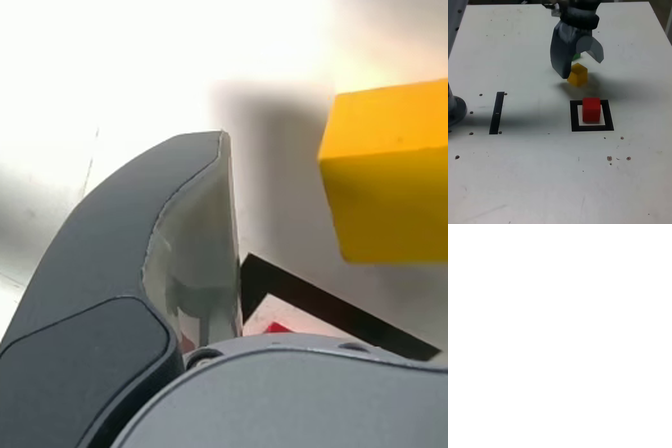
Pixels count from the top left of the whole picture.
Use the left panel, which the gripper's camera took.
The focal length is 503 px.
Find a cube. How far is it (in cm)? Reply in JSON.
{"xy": [404, 170], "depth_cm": 13.2}
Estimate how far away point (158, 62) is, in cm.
18.1
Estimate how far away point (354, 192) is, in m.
0.14
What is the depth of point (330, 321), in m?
0.23
